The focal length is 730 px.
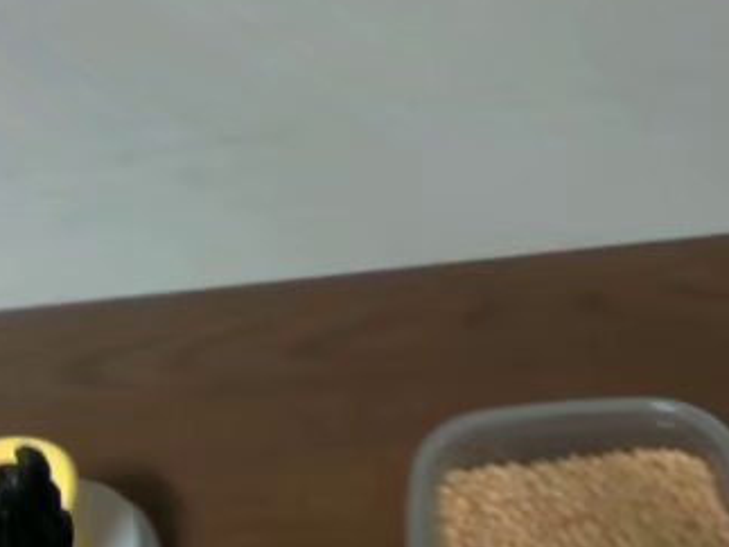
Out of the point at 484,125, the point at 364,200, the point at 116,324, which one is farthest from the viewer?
the point at 116,324

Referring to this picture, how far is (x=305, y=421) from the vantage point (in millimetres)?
520

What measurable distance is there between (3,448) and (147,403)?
15.7 cm

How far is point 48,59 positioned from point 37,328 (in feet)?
0.858

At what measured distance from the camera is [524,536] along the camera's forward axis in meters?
0.333

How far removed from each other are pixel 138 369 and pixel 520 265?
33.5 centimetres

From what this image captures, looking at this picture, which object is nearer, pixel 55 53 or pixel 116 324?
pixel 55 53

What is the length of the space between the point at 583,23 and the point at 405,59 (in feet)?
0.455

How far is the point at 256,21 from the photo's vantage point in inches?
22.05

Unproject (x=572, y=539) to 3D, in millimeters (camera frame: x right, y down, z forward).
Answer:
(94, 120, 326)

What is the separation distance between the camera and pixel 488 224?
0.639 metres

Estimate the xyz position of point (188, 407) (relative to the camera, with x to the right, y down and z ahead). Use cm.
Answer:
(-13.0, 10.1, 56.1)

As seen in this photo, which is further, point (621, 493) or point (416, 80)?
point (416, 80)

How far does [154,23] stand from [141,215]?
0.556ft

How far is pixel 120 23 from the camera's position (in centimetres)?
56.8

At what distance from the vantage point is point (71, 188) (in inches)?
25.39

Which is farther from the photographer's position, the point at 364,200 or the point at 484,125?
the point at 364,200

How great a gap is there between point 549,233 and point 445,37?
0.643 feet

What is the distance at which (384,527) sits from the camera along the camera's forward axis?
16.74 inches

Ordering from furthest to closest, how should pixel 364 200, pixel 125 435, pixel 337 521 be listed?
pixel 364 200
pixel 125 435
pixel 337 521

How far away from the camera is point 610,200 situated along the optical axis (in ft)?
2.028

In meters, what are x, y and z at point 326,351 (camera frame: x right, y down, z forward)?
(-0.029, 0.062, 0.587)

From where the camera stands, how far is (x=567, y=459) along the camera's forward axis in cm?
37.3
